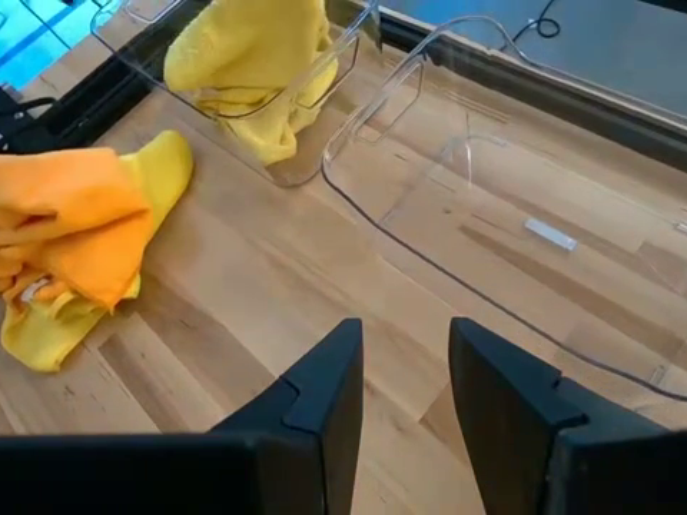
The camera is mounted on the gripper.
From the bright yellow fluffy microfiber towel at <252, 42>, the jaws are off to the right as seen in the photo.
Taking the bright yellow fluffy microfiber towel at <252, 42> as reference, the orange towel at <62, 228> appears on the left side in the photo.
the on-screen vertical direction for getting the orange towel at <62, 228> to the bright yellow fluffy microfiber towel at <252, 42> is up
